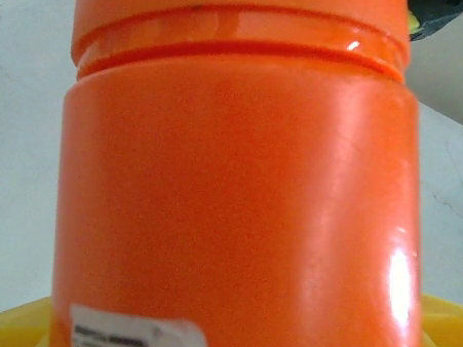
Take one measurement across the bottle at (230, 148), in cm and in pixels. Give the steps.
Actual size ≈ 5.4 cm
Endpoints: (62, 148), (418, 148)
Size in the image = 418 − 62 = 356 px
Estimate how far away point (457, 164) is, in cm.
51.4
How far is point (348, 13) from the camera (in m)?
0.054
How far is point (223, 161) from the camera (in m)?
0.050
